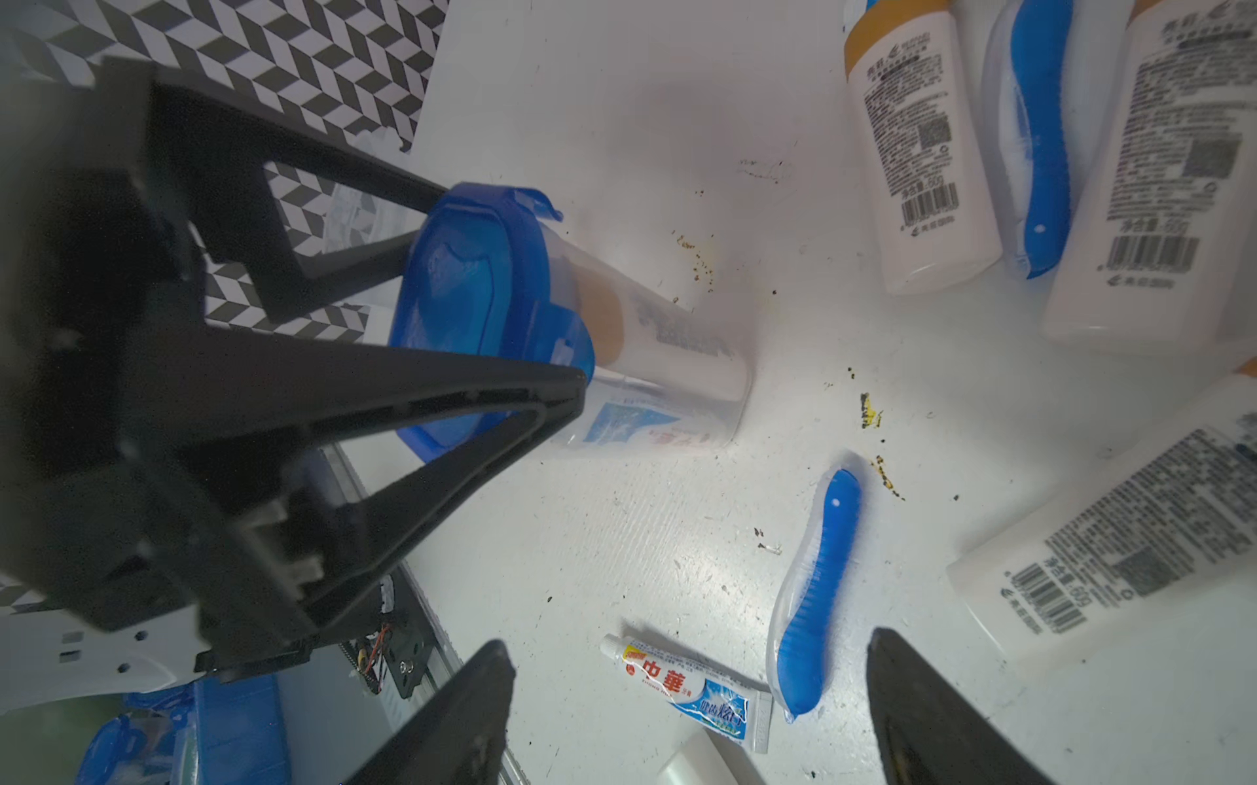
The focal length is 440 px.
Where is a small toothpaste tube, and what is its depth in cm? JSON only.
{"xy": [730, 707], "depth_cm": 21.6}
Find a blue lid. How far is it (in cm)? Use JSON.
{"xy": [473, 301], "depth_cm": 13.2}
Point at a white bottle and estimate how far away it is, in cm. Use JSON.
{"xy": [905, 74], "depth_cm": 18.0}
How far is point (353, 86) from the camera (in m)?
0.513
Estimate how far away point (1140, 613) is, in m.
0.125
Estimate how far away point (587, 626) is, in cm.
28.2
